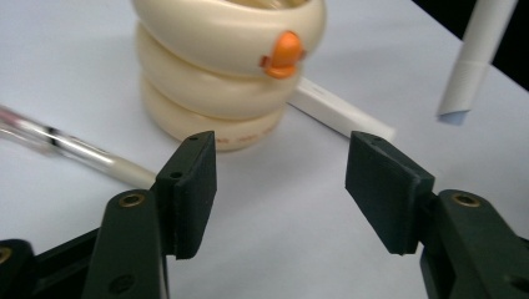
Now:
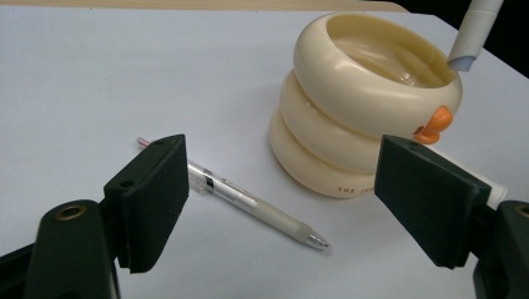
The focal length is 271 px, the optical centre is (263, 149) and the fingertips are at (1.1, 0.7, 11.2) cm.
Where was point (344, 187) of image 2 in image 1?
[220, 137]
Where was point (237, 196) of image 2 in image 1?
[88, 155]
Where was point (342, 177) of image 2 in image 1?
[220, 127]
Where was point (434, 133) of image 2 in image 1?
[287, 64]
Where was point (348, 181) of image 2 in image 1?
[222, 130]
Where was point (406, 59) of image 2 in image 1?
out of view
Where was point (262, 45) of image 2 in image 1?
out of view
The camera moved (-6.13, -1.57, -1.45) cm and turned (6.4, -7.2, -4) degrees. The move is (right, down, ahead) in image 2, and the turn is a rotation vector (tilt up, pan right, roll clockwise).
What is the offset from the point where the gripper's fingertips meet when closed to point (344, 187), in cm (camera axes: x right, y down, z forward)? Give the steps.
Same point in image 1: (220, 137)
Lens distortion: small
Corrected for the turn = (220, 137) rotated by (-6.4, 7.2, 4) degrees = (254, 166)
Shift in x = 254 - 344 = -90 px
Pixels from centre = 254 - 263 = -9 px
Depth = (focal length * move right - pixels from centre * move ahead) / shift = (271 * (-6.13) - (-9) * (-1.45)) / (-90) = (-1661.23 - 13.05) / (-90) = -1674.28 / (-90) = 18.6 cm
Right of the camera = (x - centre x) * depth / focal length = (344 - 263) * 18.6 / 271 = 5.6 cm
Down from the camera = (y - centre y) * depth / focal length = (187 - 149) * 18.6 / 271 = 2.6 cm
Offset = (right, down, depth) - fingertips = (5.6, 2.6, 18.6) - (1.1, 0.7, 11.2) = (4.5, 1.9, 7.4) cm
Between the fingers? no
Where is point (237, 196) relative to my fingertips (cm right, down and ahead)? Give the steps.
Same point in image 1: (88, 155)
Lens distortion: small
Corrected for the turn = (88, 155) rotated by (-6.4, 7.2, 4) degrees = (131, 174)
Shift in x = 131 - 237 = -106 px
Pixels from centre = 131 - 263 = -132 px
Depth = (focal length * move right - pixels from centre * move ahead) / shift = (271 * (-6.13) - (-132) * (-1.45)) / (-106) = (-1661.23 - 191.4) / (-106) = -1852.63 / (-106) = 17.5 cm
Right of the camera = (x - centre x) * depth / focal length = (237 - 263) * 17.5 / 271 = -1.7 cm
Down from the camera = (y - centre y) * depth / focal length = (196 - 149) * 17.5 / 271 = 3.0 cm
Offset = (right, down, depth) - fingertips = (-1.7, 3.0, 17.5) - (1.1, 0.7, 11.2) = (-2.8, 2.3, 6.3) cm
Between the fingers? no
